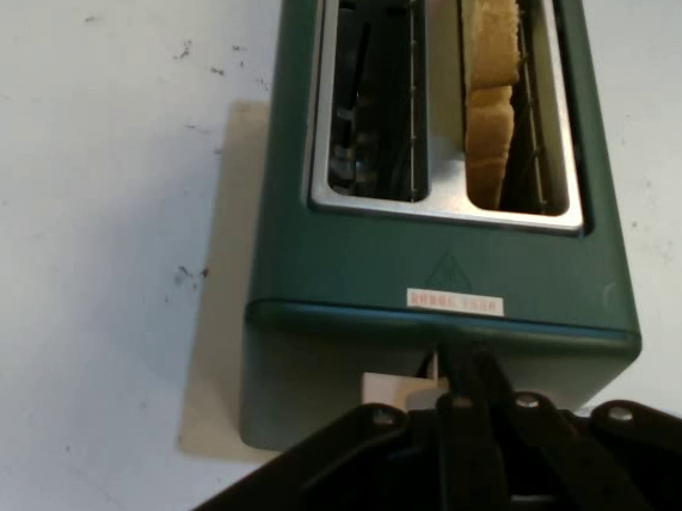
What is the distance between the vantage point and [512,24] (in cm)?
21.7

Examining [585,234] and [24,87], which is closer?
[585,234]

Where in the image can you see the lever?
[389, 388]

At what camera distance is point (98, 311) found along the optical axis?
14.63 inches

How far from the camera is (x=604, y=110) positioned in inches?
18.68

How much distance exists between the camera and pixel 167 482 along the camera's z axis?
1.100ft

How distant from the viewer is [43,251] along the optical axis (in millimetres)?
384

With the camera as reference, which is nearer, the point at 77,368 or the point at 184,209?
the point at 77,368

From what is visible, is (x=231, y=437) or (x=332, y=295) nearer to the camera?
(x=332, y=295)

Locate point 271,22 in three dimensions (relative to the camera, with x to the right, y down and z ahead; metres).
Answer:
(-0.046, -0.154, 0.478)

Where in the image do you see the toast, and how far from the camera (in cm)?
(491, 102), 23.4 cm

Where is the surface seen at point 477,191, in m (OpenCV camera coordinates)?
(0.049, -0.023, 0.262)

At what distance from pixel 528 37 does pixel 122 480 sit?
0.263 metres

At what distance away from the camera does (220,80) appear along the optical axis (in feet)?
1.479

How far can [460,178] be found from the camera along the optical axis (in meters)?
0.243

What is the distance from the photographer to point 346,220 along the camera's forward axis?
0.231m

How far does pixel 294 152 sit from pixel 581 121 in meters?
0.105

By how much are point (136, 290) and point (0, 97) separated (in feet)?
0.500

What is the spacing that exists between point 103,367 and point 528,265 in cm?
22.4
